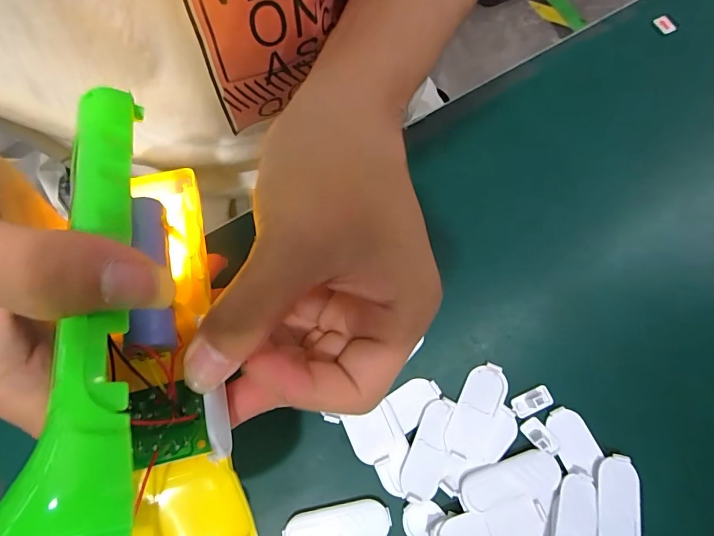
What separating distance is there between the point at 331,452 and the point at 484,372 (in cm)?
8.8

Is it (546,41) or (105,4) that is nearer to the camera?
(105,4)

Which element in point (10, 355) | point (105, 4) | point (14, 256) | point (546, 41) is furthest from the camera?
point (546, 41)

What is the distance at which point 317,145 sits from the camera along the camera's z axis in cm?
13.8

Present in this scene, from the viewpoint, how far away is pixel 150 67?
211mm

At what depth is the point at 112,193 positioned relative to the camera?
0.132 metres

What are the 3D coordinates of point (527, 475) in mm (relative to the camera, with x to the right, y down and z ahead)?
(80, 99, 205)

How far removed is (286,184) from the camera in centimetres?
13.5

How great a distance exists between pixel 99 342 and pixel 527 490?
19.4cm

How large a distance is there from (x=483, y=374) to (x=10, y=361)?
0.646 feet

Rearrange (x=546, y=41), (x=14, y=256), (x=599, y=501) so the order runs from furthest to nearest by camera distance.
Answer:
(x=546, y=41) → (x=599, y=501) → (x=14, y=256)

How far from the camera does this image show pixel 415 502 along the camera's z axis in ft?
0.643

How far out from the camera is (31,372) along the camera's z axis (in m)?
0.120

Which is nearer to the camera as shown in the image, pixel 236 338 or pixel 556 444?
pixel 236 338

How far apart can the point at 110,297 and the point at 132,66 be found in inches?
6.12

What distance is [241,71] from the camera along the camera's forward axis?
0.729 ft

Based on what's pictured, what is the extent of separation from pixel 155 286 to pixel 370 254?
0.215ft

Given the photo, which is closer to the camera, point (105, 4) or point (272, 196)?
point (272, 196)

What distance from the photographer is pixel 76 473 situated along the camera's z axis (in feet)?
0.285

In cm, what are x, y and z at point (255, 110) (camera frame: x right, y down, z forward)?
(-6.0, -9.1, 25.8)

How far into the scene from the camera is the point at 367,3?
0.192 metres

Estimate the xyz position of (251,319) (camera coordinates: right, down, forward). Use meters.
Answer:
(-0.032, 0.016, 0.129)

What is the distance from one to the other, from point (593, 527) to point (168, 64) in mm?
296
